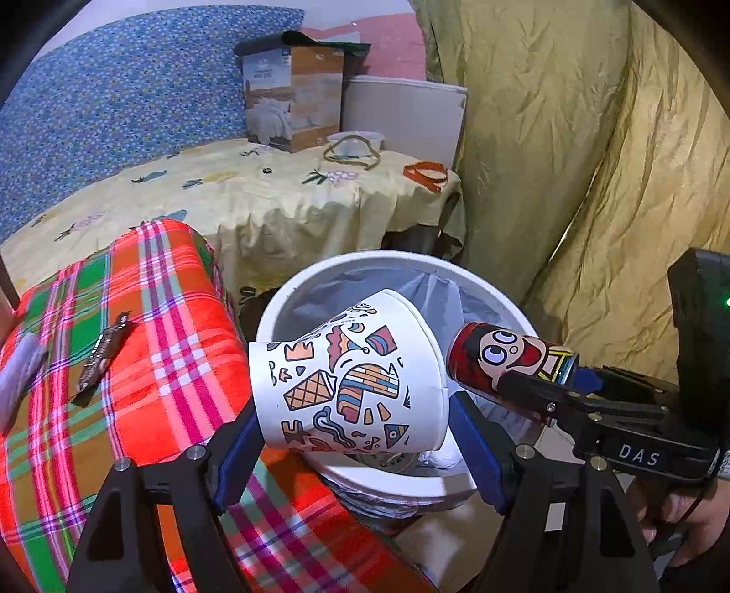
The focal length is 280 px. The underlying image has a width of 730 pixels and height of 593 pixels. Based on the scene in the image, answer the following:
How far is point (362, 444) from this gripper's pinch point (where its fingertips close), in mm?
28

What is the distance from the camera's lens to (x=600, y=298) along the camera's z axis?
0.684 metres

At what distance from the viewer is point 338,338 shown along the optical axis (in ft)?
0.372

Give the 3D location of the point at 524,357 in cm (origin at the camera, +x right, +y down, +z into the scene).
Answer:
(9.7, 2.3, 14.6)

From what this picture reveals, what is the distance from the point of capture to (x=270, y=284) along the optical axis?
610 millimetres

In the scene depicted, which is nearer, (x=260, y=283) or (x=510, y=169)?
(x=260, y=283)

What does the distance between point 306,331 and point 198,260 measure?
0.157m

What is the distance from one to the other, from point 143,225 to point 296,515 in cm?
43.1

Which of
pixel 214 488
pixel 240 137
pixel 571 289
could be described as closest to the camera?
pixel 214 488

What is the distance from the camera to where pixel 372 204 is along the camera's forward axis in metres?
0.685

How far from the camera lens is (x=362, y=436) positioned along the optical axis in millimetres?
106

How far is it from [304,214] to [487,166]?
650 mm

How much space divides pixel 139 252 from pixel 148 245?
0.058 feet

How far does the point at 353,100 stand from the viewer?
1.038 metres

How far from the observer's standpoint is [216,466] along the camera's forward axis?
66 millimetres

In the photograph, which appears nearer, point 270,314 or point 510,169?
point 270,314

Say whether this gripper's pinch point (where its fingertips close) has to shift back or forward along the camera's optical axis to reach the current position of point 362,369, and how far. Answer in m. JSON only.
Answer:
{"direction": "back", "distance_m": 0.023}

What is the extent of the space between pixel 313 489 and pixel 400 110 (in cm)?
125.7

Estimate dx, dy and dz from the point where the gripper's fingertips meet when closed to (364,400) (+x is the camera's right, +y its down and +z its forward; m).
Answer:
(0.001, -0.004, -0.026)

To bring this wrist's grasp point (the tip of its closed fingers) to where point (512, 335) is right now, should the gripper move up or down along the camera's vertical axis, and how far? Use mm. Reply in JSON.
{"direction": "up", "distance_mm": 24}

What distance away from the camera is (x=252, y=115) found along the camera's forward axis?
3.335 feet

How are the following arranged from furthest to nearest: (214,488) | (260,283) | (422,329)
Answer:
1. (260,283)
2. (422,329)
3. (214,488)

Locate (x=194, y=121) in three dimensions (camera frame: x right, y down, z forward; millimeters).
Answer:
(-799, -946, 906)

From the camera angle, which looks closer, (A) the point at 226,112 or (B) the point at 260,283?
(B) the point at 260,283

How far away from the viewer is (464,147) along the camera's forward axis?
0.833 meters

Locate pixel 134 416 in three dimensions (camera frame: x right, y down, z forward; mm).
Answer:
(-150, 64, 132)

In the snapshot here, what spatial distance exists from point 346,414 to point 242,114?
156.6 cm
